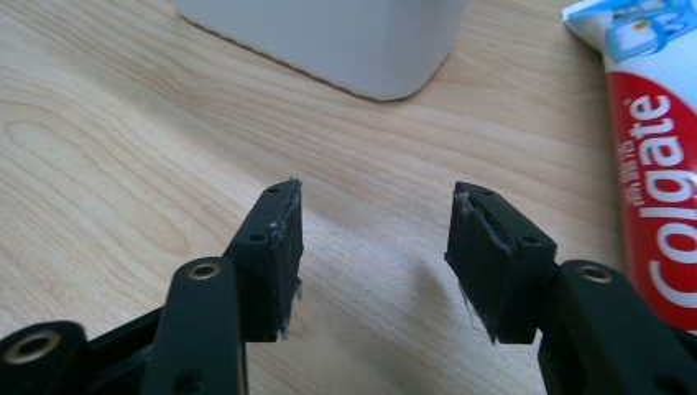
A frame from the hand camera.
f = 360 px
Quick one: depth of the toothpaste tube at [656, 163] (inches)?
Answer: Roughly 4.1 inches.
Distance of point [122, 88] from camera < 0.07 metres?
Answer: Nope.
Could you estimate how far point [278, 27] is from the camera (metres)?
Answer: Roughly 0.150 metres.
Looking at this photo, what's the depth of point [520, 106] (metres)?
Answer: Roughly 0.158 metres.
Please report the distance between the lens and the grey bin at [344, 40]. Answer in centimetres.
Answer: Roughly 13.5 centimetres.
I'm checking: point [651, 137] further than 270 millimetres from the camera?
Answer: Nope.
